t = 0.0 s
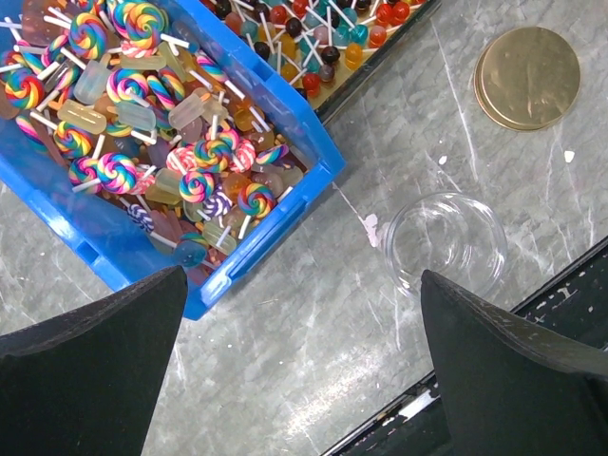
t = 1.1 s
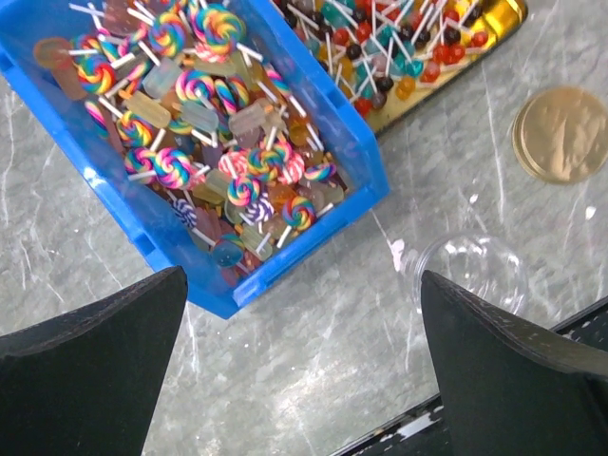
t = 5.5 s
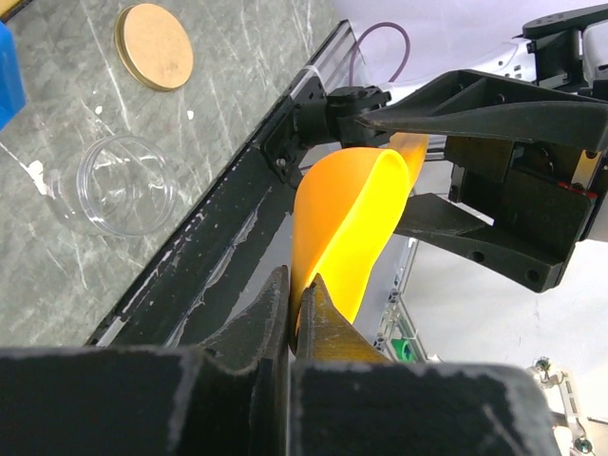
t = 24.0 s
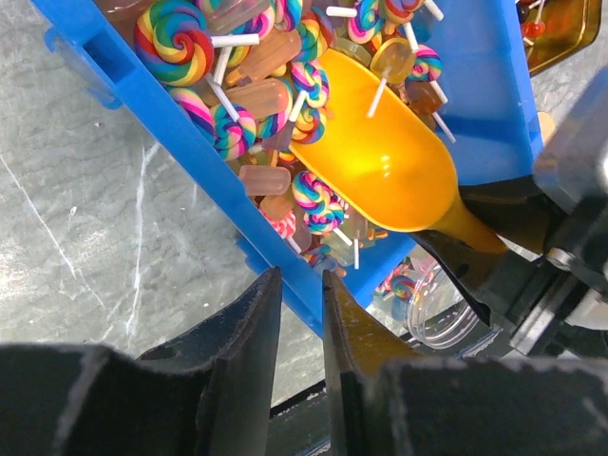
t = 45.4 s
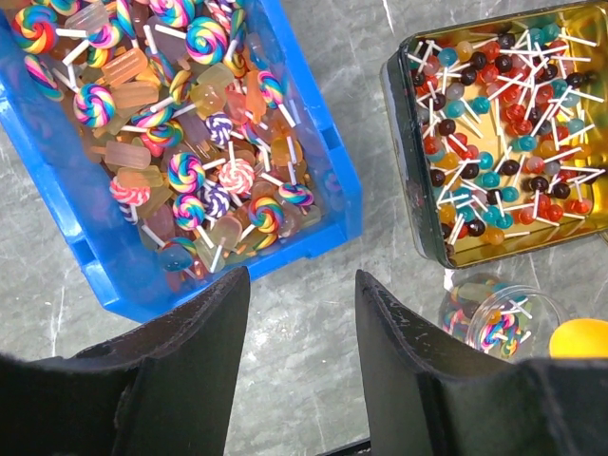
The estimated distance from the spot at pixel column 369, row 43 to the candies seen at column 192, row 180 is 18.0 centimetres.
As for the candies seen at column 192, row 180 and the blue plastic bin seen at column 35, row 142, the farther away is the candies.
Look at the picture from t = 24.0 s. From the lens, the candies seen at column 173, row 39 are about 13.8 centimetres away.
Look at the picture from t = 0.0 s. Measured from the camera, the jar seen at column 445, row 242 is 33.6 centimetres away.
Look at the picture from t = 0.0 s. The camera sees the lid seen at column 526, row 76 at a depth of 32.6 centimetres.
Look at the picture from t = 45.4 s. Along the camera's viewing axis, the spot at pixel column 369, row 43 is 32.9 centimetres out.
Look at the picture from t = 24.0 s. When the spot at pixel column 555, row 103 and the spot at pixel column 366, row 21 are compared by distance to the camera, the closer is the spot at pixel column 366, row 21.
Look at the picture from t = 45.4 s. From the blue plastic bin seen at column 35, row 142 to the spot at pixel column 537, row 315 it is 37.9 centimetres.
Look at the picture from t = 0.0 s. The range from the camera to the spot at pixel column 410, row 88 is 34.0 centimetres.
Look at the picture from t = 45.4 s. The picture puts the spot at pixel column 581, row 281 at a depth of 36.8 centimetres.
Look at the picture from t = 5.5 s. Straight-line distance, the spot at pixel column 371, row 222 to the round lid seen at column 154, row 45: 35.1 centimetres.
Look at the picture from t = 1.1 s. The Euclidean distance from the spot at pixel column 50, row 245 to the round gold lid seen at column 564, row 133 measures 45.1 centimetres.
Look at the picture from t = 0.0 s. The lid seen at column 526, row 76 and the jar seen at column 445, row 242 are 15.1 centimetres apart.
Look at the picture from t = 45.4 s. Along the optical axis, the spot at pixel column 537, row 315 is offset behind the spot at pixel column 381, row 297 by 23.2 centimetres.
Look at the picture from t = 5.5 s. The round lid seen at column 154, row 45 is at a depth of 41.4 centimetres.
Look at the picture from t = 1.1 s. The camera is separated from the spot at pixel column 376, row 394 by 35.1 centimetres.
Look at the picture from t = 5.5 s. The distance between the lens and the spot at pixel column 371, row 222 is 17.0 centimetres.
